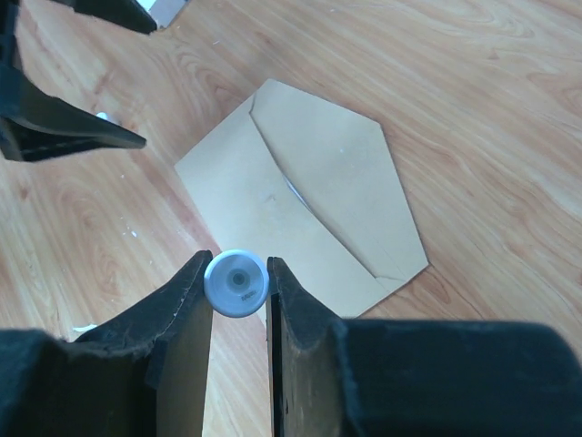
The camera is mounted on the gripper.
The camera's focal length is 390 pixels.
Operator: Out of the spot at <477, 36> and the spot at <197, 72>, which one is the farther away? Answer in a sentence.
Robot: Depth comparison of the spot at <477, 36> and the spot at <197, 72>: the farther is the spot at <197, 72>.
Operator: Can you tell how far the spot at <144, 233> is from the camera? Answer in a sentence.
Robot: From where the picture was taken, the spot at <144, 233> is about 378 mm away.
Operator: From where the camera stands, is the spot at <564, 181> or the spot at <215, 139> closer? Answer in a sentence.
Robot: In the depth comparison of the spot at <564, 181> and the spot at <215, 139>, the closer one is the spot at <564, 181>.
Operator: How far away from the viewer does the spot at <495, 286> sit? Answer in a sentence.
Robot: The z-distance from the camera to the spot at <495, 286> is 268 mm.
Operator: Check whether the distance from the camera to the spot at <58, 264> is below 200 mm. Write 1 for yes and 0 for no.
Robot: 0
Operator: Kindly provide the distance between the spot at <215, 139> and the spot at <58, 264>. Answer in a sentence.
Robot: Measured point to point, the spot at <215, 139> and the spot at <58, 264> are 225 mm apart.
